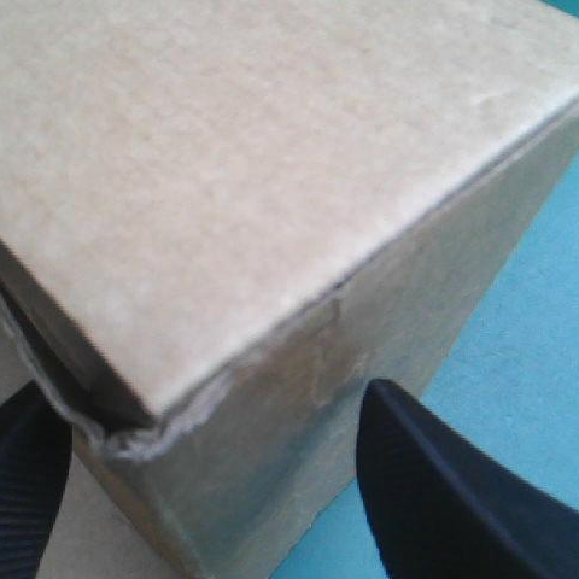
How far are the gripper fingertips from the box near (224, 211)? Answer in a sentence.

The gap between the jaw tips and the box near (224, 211) is about 2.2 in.

